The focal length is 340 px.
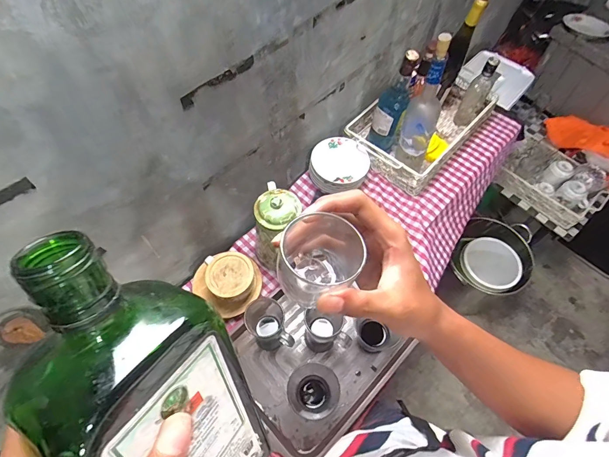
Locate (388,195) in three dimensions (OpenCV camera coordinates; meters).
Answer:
(0.224, -0.088, 0.909)

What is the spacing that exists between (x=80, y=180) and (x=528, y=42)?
185.8 centimetres

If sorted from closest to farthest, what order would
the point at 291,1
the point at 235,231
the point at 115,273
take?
the point at 291,1
the point at 115,273
the point at 235,231

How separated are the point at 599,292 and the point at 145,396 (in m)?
2.089

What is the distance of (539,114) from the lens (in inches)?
59.43

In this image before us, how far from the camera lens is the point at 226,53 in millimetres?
524

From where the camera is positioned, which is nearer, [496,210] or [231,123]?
[231,123]

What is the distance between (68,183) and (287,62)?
421 millimetres

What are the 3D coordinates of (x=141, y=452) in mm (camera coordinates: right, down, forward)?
(-72, 98, 149)

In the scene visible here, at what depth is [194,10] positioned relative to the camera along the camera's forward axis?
0.446 meters

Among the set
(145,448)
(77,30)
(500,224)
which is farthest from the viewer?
(500,224)

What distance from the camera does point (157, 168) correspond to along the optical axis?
1.842ft

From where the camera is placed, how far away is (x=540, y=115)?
1511 mm

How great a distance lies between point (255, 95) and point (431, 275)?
58.5cm

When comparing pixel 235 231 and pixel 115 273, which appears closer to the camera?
pixel 115 273

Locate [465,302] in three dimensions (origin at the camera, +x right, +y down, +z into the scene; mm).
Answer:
(736, 340, 1551)

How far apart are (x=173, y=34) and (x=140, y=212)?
0.286 metres

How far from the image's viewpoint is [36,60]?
350 millimetres

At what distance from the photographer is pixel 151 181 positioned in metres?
0.566

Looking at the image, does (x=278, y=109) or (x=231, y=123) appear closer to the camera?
(x=231, y=123)

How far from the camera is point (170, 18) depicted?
0.426 meters

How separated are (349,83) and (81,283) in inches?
33.62

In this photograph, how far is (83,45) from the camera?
0.374 meters
